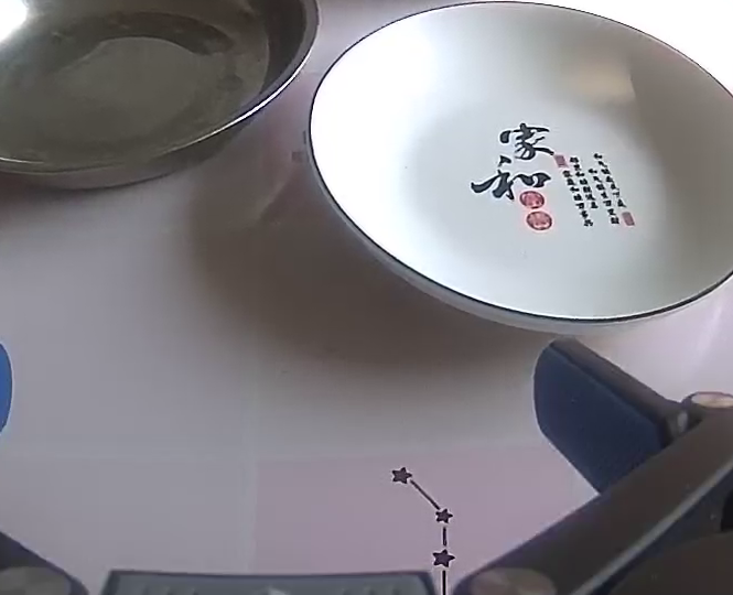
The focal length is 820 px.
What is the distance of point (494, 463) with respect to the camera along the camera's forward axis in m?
0.259

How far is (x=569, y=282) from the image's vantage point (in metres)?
0.299

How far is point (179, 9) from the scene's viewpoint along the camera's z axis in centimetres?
40.0

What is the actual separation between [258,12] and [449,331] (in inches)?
7.49

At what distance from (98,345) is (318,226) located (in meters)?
0.096

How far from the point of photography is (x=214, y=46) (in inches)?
15.07

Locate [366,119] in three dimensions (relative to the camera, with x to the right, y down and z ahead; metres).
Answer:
(0.000, -0.072, 0.331)

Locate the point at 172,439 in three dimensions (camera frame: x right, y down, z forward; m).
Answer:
(-0.061, 0.047, 0.260)

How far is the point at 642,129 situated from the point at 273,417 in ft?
0.671

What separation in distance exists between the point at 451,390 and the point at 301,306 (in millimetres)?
62

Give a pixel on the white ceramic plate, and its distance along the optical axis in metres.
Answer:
(538, 161), 0.335 metres

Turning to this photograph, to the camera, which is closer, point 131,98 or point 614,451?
point 614,451

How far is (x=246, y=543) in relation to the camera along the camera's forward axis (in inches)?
9.43

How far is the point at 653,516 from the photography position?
7.2cm

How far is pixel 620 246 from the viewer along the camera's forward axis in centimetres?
30.9

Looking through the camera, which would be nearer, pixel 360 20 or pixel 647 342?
pixel 647 342

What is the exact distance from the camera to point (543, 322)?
0.259 meters

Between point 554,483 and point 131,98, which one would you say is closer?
point 554,483
